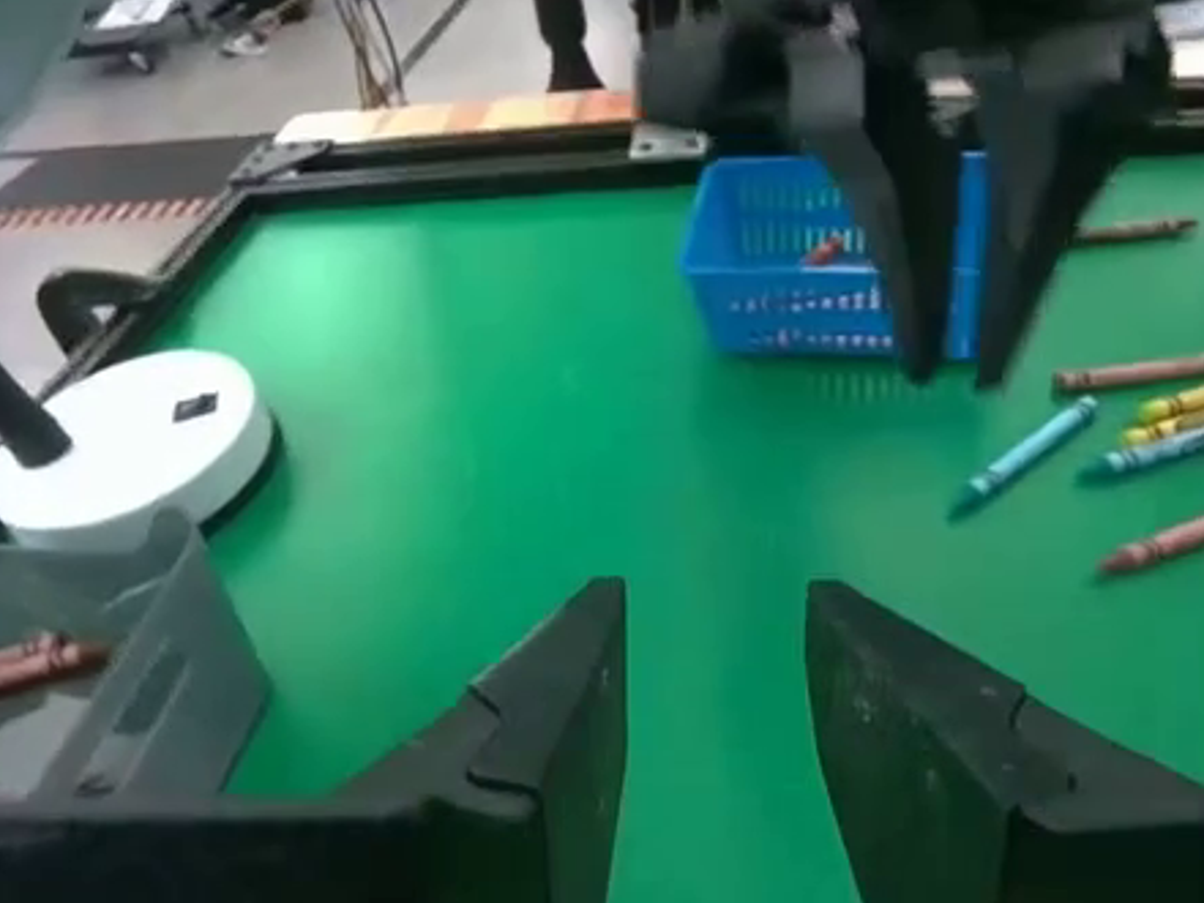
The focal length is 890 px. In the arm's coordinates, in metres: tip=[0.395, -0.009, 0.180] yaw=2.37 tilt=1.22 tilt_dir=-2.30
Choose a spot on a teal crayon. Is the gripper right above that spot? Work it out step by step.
Teal crayon: at (1071, 418)
Spot straight below the gripper: below the image
Gap right in the image ≈ 0.154 m
Gap up in the image ≈ 0.226 m
Image right, in the arm's axes = (cos(yaw), sin(yaw)) = (cos(2.37), sin(2.37)) = (-0.717, 0.697)
Image up, in the arm's axes = (-sin(yaw), cos(yaw)) = (-0.697, -0.717)
Move = gap right × image right + gap up × image up = 0.154 × (-0.717, 0.697) + 0.226 × (-0.697, -0.717) = (-0.268, -0.055) m
Target = tip + move = (0.395, -0.009) + (-0.268, -0.055) = (0.127, -0.064) m
Distance to move = √((-0.268)² + (-0.055)²) = 0.274 m
Lined up (within 0.02 m)? 0.274 ≥ 0.02, so no
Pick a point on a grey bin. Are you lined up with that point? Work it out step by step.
Grey bin: at (129, 729)
Spot straight below the gripper: below the image
Gap right in the image ≈ -0.170 m
Gap up in the image ≈ 0.070 m
Image right, in the arm's axes = (cos(yaw), sin(yaw)) = (cos(2.37), sin(2.37)) = (-0.717, 0.697)
Image up, in the arm's axes = (-sin(yaw), cos(yaw)) = (-0.697, -0.717)
Move = gap right × image right + gap up × image up = -0.170 × (-0.717, 0.697) + 0.070 × (-0.697, -0.717) = (0.073, -0.169) m
Target = tip + move = (0.395, -0.009) + (0.073, -0.169) = (0.468, -0.178) m
Distance to move = √(0.073² + (-0.169)²) = 0.184 m
Lined up (within 0.02 m)? 0.184 ≥ 0.02, so no
